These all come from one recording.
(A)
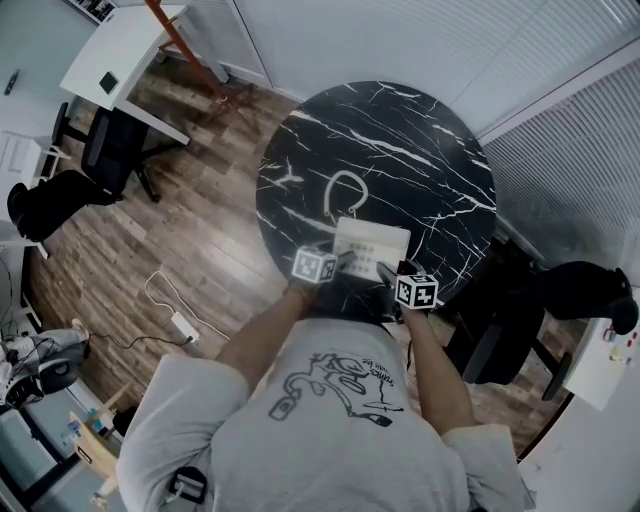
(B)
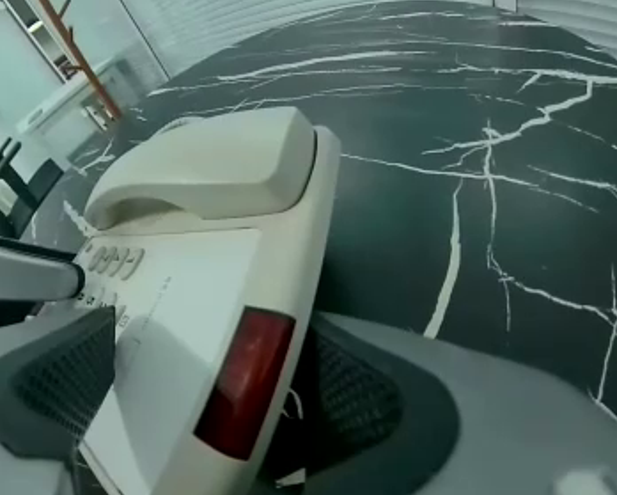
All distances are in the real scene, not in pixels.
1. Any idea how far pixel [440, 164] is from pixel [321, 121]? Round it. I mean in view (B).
11 cm.
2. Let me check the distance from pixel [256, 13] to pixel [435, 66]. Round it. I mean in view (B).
53 cm.
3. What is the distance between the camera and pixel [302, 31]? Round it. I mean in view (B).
38 cm.
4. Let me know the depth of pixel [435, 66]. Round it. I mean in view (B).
24 cm.
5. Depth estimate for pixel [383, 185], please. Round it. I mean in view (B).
18 cm.
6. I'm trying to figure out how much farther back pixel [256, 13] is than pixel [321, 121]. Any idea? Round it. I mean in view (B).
27 cm.
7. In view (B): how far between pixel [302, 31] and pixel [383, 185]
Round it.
39 cm.
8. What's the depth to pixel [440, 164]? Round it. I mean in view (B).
18 cm.
